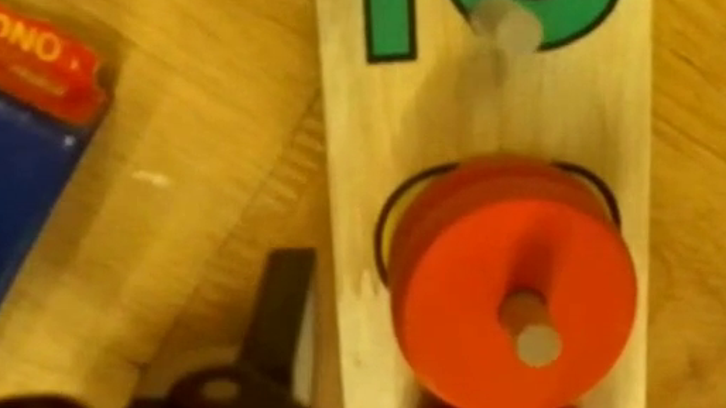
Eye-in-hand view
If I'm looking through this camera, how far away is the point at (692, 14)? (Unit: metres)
0.174 metres
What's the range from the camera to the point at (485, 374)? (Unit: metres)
0.156 metres
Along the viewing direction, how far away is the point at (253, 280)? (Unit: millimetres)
182 millimetres
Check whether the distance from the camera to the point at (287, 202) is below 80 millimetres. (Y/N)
N
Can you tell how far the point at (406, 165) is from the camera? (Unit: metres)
0.170 metres
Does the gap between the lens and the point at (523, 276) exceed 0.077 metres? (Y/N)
Y
